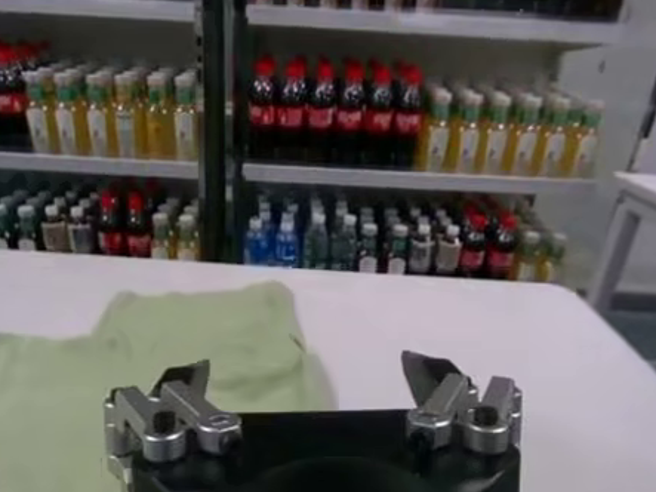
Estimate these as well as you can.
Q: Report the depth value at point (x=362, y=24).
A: About 1.141 m
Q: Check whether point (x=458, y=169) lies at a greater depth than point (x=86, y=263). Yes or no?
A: Yes
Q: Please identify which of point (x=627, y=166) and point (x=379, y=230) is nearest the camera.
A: Point (x=627, y=166)
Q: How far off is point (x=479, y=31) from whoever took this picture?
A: About 1.162 m
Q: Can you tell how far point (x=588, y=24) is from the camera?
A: About 1.179 m
